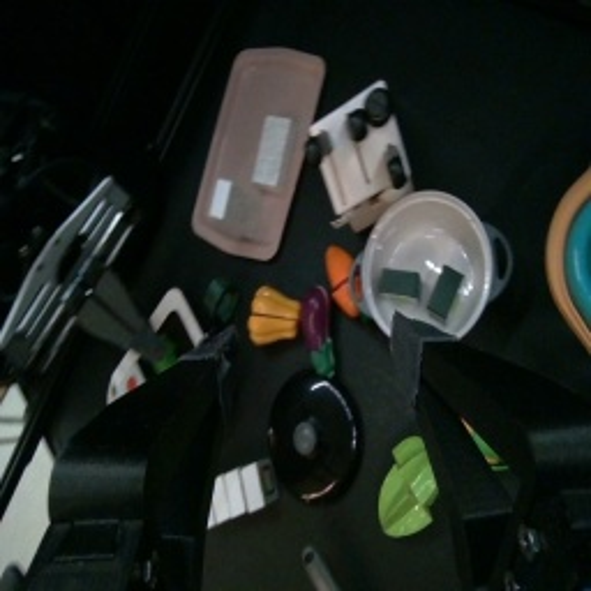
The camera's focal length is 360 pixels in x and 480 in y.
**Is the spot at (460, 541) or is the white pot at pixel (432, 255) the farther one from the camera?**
the white pot at pixel (432, 255)

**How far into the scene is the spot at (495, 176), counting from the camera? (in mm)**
about 383 mm

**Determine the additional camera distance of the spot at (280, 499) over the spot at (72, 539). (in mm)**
about 359 mm

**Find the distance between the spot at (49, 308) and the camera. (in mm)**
about 325 mm

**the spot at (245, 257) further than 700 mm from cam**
no

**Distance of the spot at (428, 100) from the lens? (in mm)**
about 426 mm

